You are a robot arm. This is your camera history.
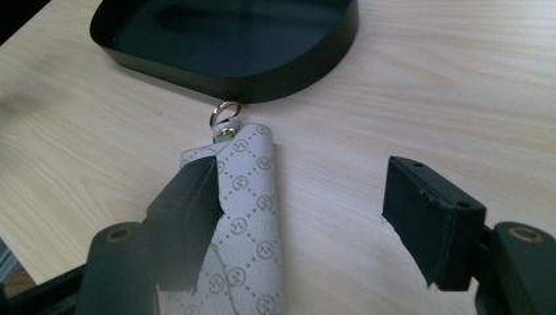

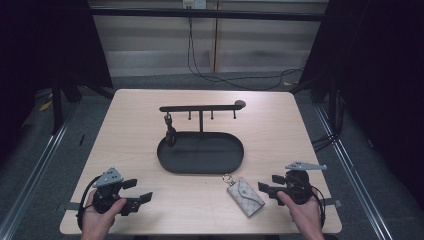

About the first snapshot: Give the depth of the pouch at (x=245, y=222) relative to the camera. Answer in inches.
5.7 in

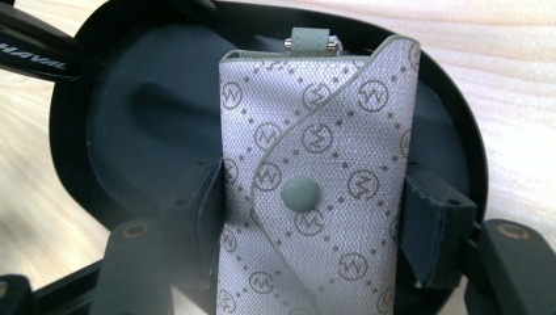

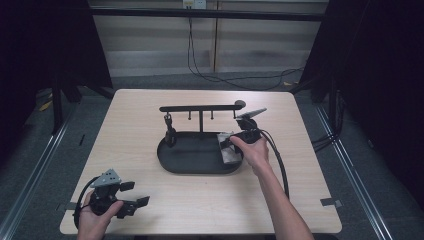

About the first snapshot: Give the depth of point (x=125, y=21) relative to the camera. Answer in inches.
13.4 in

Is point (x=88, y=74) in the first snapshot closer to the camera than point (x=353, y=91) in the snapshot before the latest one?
nope

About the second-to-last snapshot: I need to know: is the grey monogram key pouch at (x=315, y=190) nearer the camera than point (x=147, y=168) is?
yep

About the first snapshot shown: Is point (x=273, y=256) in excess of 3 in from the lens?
yep

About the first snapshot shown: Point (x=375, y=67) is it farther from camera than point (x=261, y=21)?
nope

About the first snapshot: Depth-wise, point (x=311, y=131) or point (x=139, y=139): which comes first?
point (x=311, y=131)

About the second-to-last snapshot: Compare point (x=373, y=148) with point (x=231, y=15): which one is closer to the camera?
point (x=373, y=148)

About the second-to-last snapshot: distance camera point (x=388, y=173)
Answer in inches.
3.0 in

